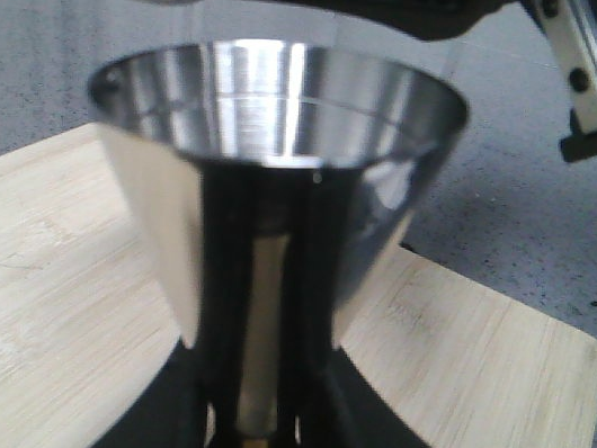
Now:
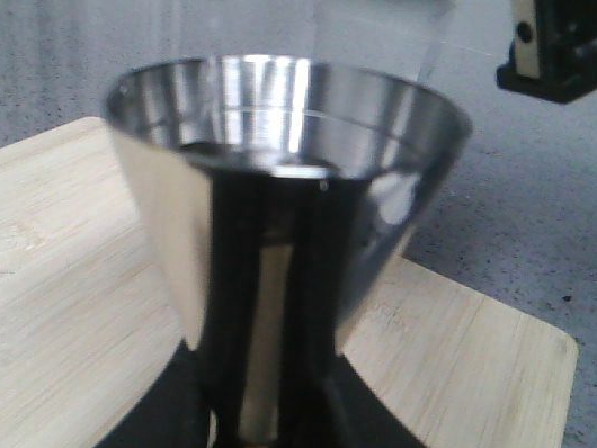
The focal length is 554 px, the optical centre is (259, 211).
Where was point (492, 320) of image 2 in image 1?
[520, 324]
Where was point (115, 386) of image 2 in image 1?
[142, 382]
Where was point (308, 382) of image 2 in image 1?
on the gripper
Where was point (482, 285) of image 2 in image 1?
[508, 289]
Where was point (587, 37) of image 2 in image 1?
moved
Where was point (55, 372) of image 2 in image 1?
[84, 366]
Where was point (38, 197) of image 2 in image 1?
[66, 194]
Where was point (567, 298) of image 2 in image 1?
[595, 304]
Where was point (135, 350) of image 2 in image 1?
[162, 347]
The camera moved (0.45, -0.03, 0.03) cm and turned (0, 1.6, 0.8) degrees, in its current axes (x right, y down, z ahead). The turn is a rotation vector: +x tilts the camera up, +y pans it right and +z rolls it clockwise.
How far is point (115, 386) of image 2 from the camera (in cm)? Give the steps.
In image 1: (142, 382)
Lens distortion: small
Corrected for the turn = (142, 382) rotated by (0, -1.6, -0.8) degrees = (128, 385)
Shift in x = 128 - 115 = 13 px
Pixels from centre = 128 - 259 = -131 px
Depth = (focal length · move right - pixels from centre · move ahead) / shift = (554 · 0.45 - (-131) · 0.03) / 13 = (249.3 - (-3.93)) / 13 = 253.23 / 13 = 19.5 cm
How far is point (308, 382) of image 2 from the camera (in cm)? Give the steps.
In image 1: it moves with the camera, so can't triangulate
Depth ≈ 8.3 cm
